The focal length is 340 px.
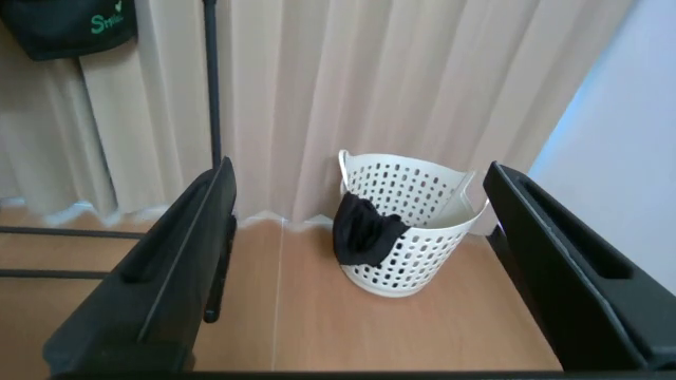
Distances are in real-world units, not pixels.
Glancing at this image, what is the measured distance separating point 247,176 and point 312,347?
0.56 metres

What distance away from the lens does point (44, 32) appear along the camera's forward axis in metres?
0.69

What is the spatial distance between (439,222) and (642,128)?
58.6 cm

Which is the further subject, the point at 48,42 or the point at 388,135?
the point at 388,135

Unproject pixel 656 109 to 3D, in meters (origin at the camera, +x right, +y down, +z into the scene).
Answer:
(0.772, -0.198, 0.821)

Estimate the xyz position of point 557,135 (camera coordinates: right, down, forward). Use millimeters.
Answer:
(714, -179, 1103)

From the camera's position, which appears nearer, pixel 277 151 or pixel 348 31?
pixel 348 31

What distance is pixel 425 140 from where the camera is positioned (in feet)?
3.67

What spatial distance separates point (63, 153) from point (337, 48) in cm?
91.0

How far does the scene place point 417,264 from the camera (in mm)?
959

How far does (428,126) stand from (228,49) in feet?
2.06

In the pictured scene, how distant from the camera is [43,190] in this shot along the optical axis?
3.471 feet

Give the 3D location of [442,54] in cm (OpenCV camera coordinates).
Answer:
(28.8, -37.6, 93.7)

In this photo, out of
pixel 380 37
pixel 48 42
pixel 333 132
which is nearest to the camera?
pixel 48 42

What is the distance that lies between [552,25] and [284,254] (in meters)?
1.03

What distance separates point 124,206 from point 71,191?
0.19m

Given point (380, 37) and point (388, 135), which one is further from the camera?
point (388, 135)

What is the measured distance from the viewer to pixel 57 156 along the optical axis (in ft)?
3.42

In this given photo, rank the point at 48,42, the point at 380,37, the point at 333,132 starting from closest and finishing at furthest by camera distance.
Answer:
the point at 48,42
the point at 380,37
the point at 333,132

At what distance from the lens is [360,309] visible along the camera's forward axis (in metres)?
1.03

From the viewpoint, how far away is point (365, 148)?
1110mm

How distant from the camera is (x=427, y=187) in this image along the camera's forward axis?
1.19 m

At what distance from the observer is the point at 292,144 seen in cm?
108.5
